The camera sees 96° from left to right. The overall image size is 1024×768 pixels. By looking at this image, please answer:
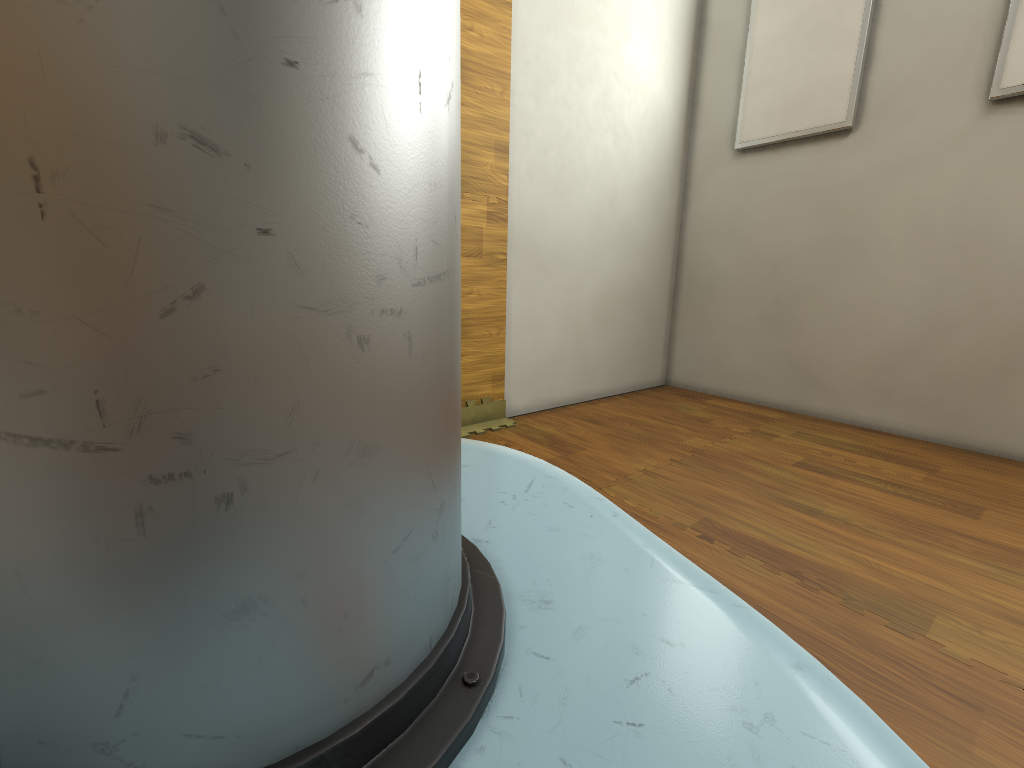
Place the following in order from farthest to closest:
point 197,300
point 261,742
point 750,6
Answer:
point 750,6 > point 261,742 > point 197,300

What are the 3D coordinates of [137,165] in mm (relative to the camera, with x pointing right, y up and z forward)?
(-68, 40, 85)

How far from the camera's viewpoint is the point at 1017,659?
521mm

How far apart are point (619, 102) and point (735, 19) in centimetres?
51.0

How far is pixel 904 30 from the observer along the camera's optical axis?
1192 millimetres

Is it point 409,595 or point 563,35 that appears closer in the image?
point 409,595

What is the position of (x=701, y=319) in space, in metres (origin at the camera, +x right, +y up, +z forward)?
(0.701, 0.239, 1.718)

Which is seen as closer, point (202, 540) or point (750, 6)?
point (202, 540)

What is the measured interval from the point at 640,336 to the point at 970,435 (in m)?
0.93

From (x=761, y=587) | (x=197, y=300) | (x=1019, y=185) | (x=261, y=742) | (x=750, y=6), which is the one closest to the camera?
(x=197, y=300)

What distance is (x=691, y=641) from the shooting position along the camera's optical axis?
19.2 cm

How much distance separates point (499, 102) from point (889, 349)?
124.9cm

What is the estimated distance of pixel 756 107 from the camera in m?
1.46

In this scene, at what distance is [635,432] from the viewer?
1.27 meters

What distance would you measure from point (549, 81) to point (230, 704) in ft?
4.78

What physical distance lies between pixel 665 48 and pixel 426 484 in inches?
72.53

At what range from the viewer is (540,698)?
0.16 metres

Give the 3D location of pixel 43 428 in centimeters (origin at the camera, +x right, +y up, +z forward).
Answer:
(-9.1, -0.9, 9.1)

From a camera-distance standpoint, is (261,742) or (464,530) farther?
(464,530)

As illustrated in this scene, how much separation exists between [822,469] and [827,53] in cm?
116.5

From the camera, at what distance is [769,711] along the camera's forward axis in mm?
161

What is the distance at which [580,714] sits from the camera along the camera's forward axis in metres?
0.16

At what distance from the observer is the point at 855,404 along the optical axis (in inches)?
54.08
